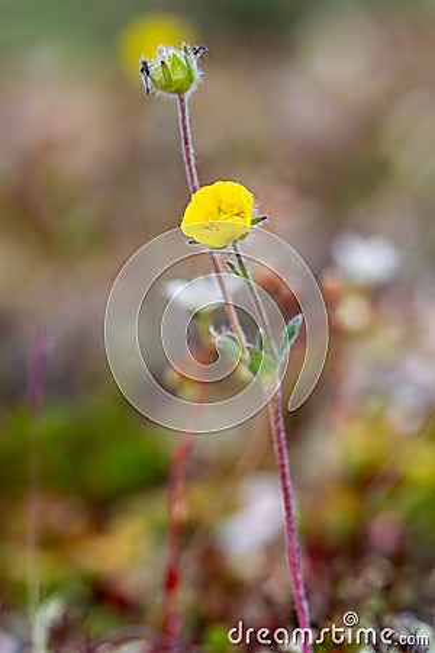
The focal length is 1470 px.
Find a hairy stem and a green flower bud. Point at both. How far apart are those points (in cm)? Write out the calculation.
Hairy stem: at (274, 401), depth ≈ 26.7 cm
Green flower bud: at (174, 70), depth ≈ 26.4 cm
Gap in the image plane ≈ 6.2 cm
Depth gap = 26.7 - 26.4 = 0.3 cm
Distance = √(gap in the image plane² + depth gap²) = √(6.2² + 0.3²) = 6.2 cm
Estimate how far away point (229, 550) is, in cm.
38.7
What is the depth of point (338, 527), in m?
0.385
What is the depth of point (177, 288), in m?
0.309
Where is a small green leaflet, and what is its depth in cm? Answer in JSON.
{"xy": [290, 334], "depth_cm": 26.5}
